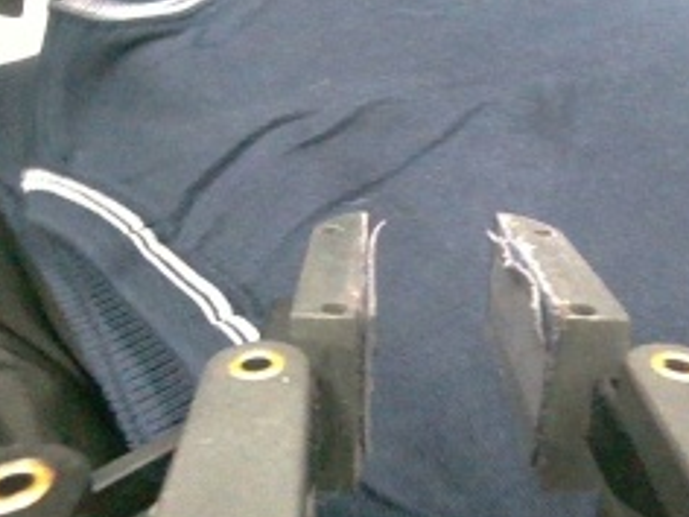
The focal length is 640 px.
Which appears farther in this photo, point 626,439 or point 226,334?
point 226,334

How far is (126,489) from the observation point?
0.07 m

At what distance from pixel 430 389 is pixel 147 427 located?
73 mm

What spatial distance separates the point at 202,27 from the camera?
32.1 cm

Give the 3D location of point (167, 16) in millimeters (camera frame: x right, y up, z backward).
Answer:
(-89, 122, -324)

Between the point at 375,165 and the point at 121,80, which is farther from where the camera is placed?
the point at 121,80

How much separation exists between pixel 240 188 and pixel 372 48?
11.1cm

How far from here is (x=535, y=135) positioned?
0.770ft

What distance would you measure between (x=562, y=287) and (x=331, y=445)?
0.04 meters

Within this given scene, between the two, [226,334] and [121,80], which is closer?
[226,334]

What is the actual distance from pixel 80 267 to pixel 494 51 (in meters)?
0.20

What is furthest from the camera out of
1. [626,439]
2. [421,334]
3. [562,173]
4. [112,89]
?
[112,89]

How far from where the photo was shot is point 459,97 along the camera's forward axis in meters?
0.26

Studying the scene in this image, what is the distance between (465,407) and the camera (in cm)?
15.8

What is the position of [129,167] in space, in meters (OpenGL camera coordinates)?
(-0.079, 0.034, -0.241)

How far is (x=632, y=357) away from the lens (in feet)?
0.23

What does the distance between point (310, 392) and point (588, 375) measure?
0.115ft

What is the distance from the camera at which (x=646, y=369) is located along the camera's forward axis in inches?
2.73

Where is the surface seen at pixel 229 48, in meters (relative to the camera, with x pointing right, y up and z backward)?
(-0.054, 0.100, -0.304)

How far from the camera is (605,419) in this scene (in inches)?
2.91

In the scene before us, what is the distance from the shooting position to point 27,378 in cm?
24.8

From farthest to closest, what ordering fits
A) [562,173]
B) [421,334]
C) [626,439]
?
[562,173], [421,334], [626,439]
